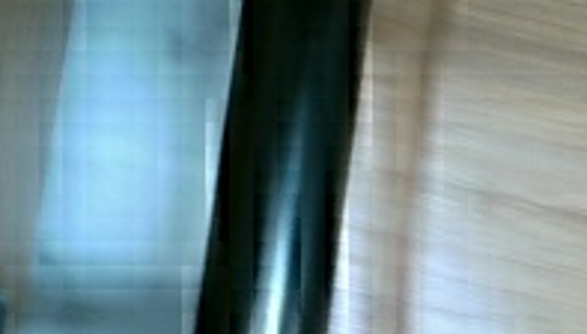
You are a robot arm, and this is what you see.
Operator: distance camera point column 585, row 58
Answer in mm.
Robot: I'd estimate 218 mm.
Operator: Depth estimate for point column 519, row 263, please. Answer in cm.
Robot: Estimated at 21.5 cm.
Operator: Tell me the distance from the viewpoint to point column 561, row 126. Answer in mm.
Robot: The depth is 217 mm.
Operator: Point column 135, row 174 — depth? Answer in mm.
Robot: I'd estimate 222 mm.
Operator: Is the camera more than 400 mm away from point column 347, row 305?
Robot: no
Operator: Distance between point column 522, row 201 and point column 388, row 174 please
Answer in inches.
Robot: The distance is about 1.3 in.
